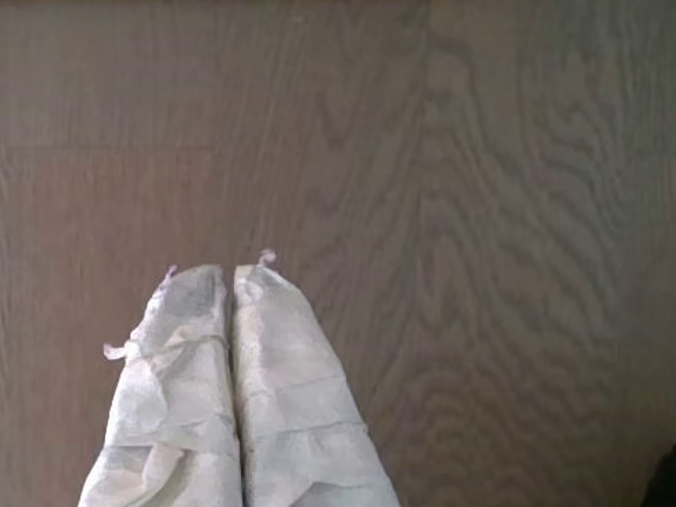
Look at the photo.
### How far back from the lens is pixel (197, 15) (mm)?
551

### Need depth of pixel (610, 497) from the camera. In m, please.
0.614

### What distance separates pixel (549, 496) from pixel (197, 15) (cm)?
37.3

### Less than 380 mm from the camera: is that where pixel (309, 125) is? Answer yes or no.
No.

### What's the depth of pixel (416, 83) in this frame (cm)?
58.0

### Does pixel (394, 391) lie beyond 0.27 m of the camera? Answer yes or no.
Yes.

